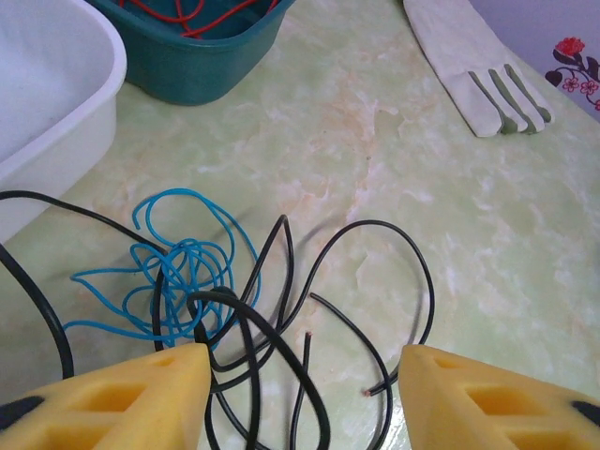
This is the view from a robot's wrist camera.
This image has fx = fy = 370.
(1) Is the white plastic tub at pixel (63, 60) left or right of the gripper, and by how much?
(A) right by 15.1 centimeters
(B) left by 15.1 centimeters
Solution: B
(2) how much further forward from the fingertips to the teal bin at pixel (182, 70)
(A) 32.4 centimeters
(B) 17.6 centimeters
Solution: B
(3) With respect to the gripper, is the teal bin located on the left or on the right?
(A) left
(B) right
Solution: A
(4) What vertical offset, in the gripper frame, lies between the white plastic tub and the gripper's approach axis?
(A) down by 5.1 centimeters
(B) up by 5.1 centimeters
Solution: B
